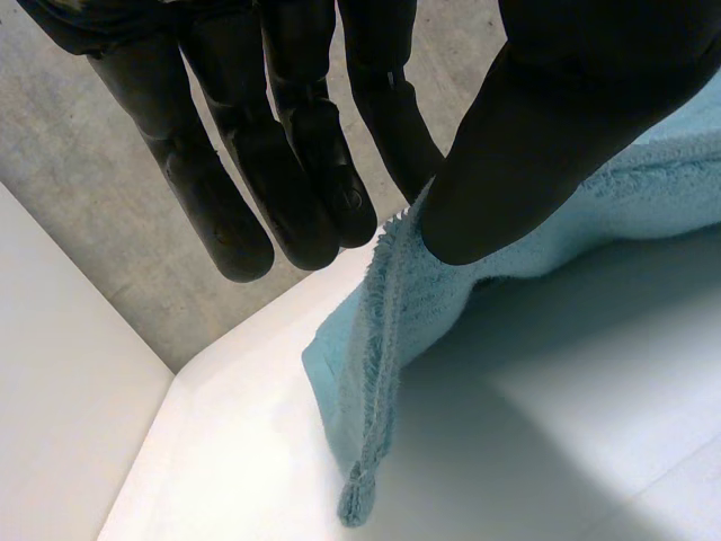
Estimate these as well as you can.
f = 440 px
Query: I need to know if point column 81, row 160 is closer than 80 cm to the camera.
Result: yes
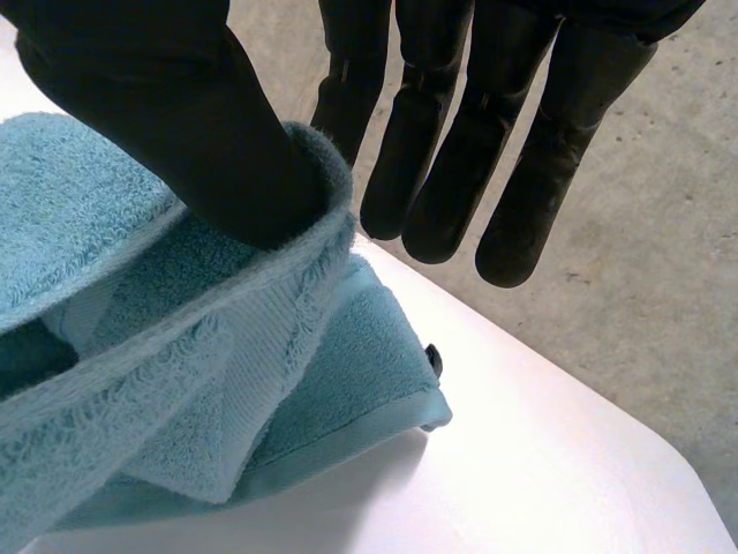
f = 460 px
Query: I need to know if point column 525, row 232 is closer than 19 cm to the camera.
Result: yes
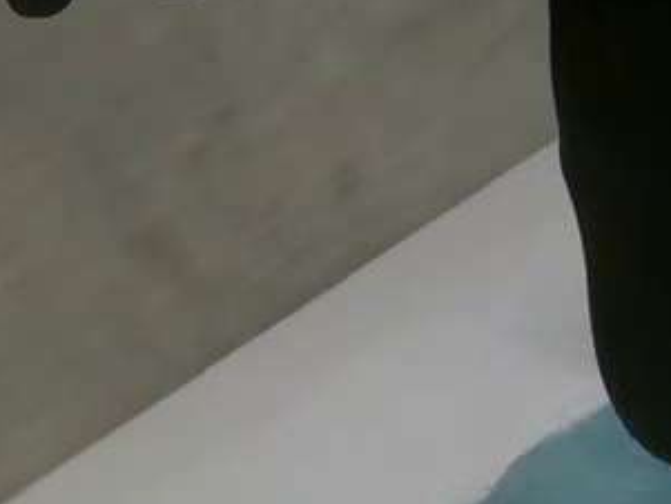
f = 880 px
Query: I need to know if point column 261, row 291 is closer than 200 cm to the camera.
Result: yes
